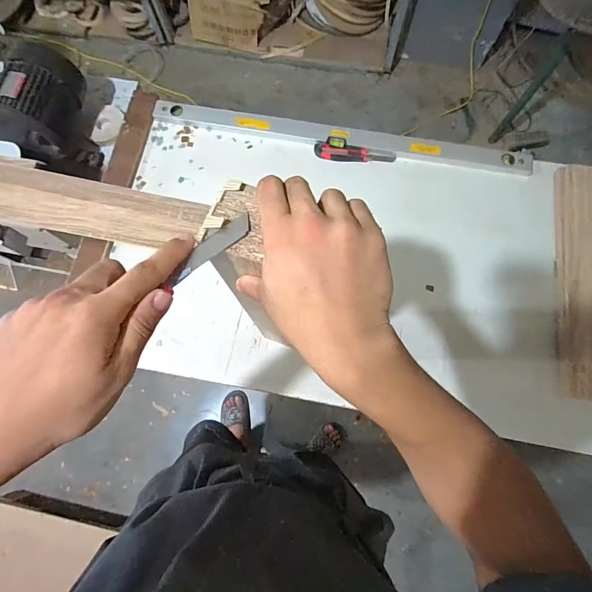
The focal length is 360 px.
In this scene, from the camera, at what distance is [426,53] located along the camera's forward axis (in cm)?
184.6

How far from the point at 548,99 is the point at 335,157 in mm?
1382

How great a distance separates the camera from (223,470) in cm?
55.4

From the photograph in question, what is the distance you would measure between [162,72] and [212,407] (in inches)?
76.76

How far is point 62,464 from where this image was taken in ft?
5.130

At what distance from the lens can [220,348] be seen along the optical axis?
0.864 metres

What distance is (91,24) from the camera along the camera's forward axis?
210.0 centimetres

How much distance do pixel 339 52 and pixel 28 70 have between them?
61.20 inches

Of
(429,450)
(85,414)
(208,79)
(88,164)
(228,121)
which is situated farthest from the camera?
(208,79)

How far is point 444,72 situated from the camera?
6.144 ft

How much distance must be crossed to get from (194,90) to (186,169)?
1159 millimetres

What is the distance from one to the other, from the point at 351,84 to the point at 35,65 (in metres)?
1.344

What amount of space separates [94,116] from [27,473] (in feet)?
5.043

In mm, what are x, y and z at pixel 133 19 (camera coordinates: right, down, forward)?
(-926, -1580, 2031)

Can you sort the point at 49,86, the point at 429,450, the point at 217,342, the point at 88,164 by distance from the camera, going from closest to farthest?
the point at 429,450 → the point at 217,342 → the point at 49,86 → the point at 88,164

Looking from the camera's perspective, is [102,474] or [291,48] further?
[291,48]

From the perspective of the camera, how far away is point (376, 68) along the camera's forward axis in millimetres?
1947

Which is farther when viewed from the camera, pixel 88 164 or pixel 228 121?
pixel 88 164

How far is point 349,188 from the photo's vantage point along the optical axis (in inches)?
37.43

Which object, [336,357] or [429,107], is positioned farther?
[429,107]

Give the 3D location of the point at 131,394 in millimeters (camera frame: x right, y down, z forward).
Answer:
(-752, 449, 1623)

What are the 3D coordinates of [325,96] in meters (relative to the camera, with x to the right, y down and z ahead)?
(0.150, -1.032, 1.842)

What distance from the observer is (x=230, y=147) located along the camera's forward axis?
95.3 centimetres
